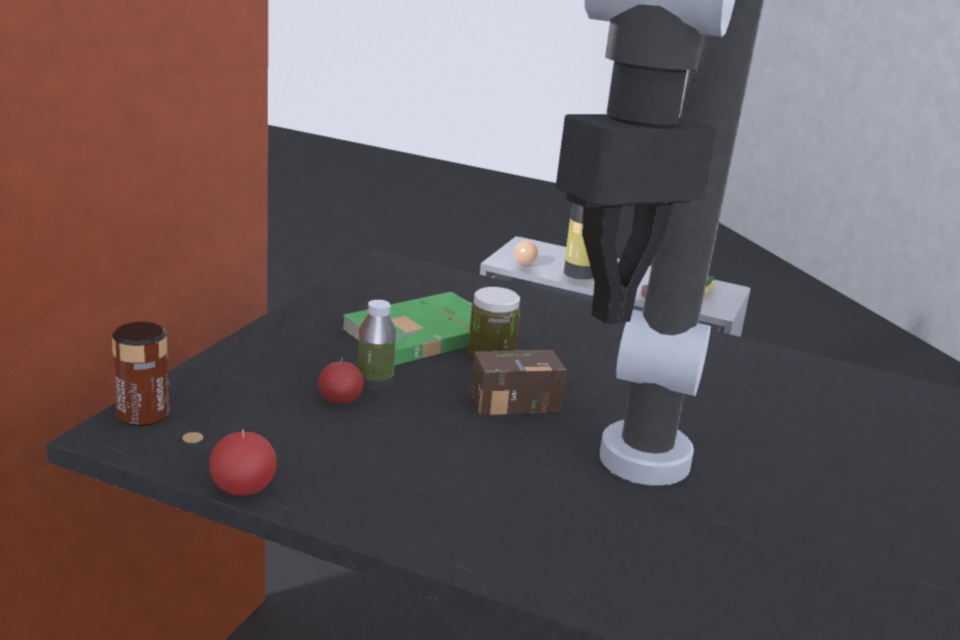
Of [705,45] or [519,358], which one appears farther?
[519,358]

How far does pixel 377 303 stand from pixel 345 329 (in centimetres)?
21.5

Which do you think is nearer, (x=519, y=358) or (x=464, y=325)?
(x=519, y=358)

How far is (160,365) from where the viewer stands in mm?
1342

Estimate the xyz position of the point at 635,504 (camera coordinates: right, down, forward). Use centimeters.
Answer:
(19.1, 22.6, 129.5)

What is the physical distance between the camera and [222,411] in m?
1.415

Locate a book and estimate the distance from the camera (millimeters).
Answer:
[423, 325], 1668 millimeters

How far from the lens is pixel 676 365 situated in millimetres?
1276

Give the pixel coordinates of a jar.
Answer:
(494, 320)

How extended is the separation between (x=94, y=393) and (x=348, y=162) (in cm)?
432.1

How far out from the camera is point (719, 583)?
3.824 feet

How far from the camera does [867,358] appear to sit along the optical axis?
4093mm

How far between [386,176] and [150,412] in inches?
177.41

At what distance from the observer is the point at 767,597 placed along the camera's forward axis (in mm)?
1150

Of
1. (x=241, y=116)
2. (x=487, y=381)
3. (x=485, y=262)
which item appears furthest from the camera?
(x=485, y=262)

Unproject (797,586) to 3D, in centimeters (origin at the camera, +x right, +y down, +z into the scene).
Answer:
(35.2, 29.6, 117.3)

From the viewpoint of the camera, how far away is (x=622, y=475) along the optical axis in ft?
4.399

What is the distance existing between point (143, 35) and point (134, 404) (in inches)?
25.43

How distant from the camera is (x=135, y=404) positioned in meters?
1.344
